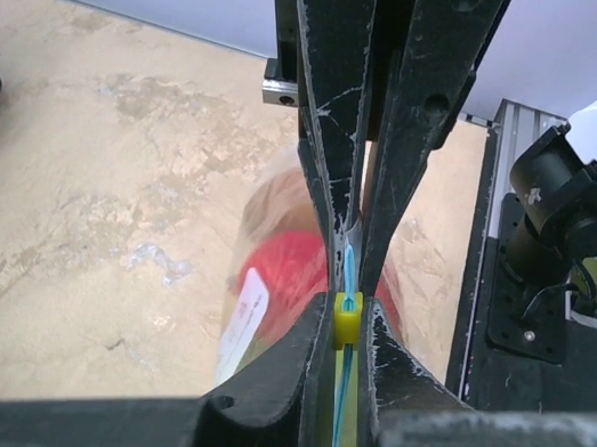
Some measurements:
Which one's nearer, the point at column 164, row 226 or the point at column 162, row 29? the point at column 164, row 226
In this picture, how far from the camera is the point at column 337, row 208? 15.2 cm
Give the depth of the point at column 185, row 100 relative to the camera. 61.1 cm
